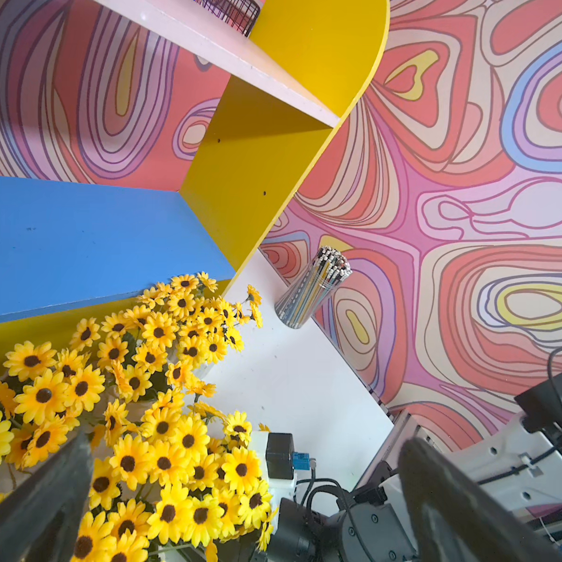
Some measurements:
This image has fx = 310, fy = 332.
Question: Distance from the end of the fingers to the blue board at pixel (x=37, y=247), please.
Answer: Approximately 35.6 centimetres.

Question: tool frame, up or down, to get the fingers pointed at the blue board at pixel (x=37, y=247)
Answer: Down.

